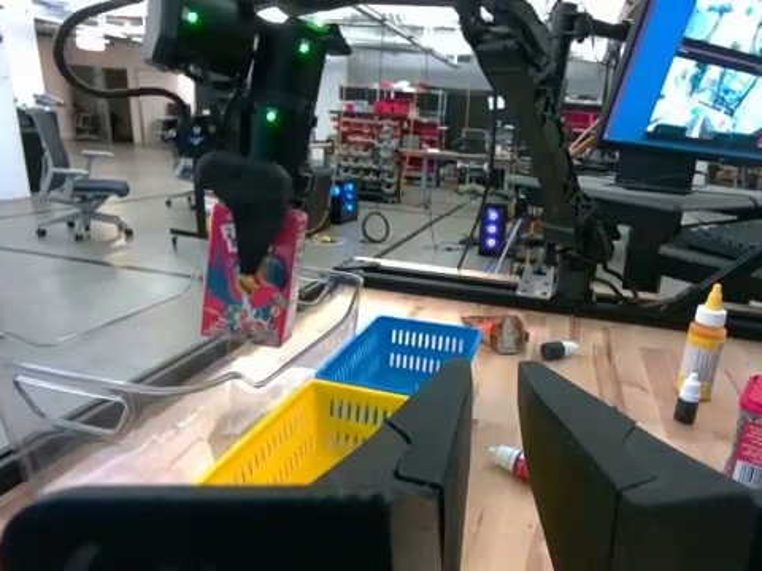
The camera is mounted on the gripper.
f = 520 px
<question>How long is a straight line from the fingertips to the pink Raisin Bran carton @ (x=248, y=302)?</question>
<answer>14.2 in.</answer>
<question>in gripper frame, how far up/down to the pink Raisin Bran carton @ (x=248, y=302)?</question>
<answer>Down: 3.9 in.</answer>
